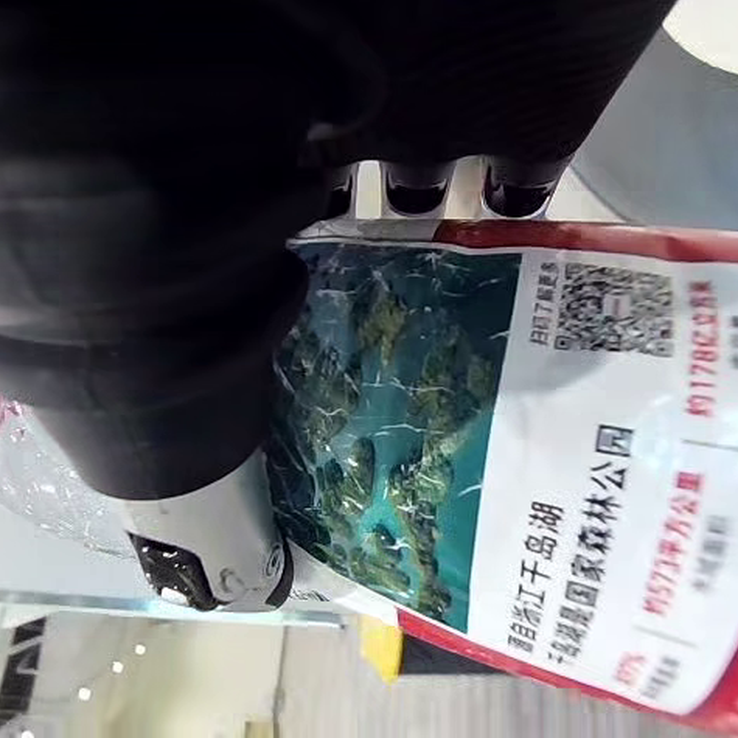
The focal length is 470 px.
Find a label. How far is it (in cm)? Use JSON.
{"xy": [642, 442], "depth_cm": 6.0}
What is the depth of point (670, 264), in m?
0.068
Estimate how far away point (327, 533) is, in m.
0.084
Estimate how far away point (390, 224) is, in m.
0.087
